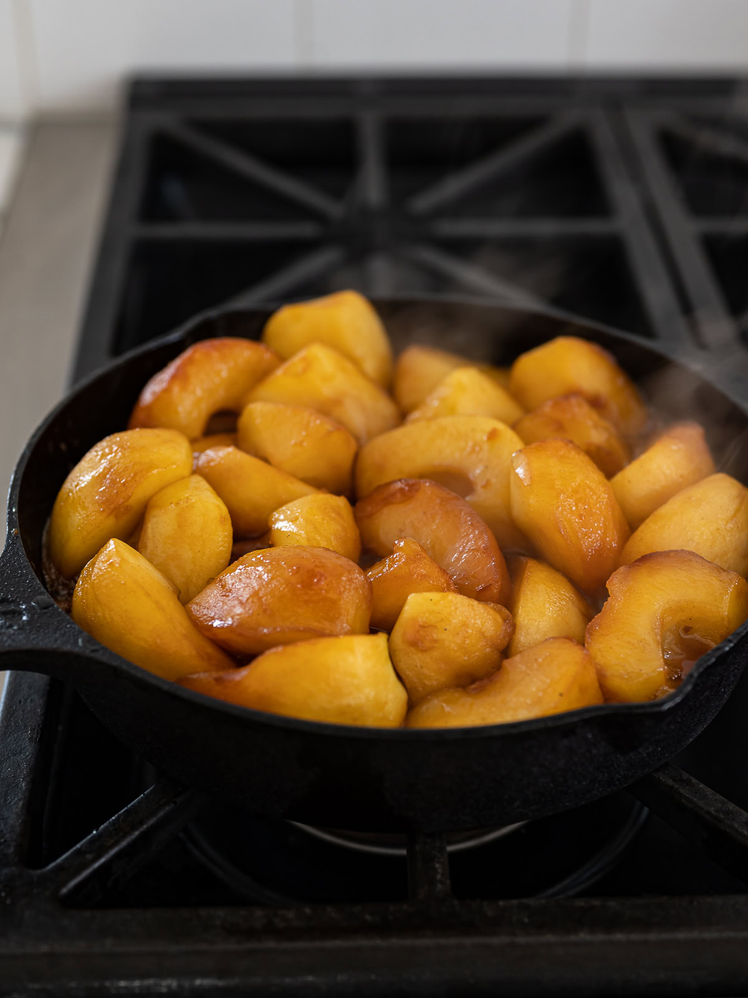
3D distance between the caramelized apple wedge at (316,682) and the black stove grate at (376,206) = 18.9 inches
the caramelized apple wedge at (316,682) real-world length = 2.6 inches
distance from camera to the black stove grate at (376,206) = 35.0 inches
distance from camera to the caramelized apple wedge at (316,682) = 18.3 inches
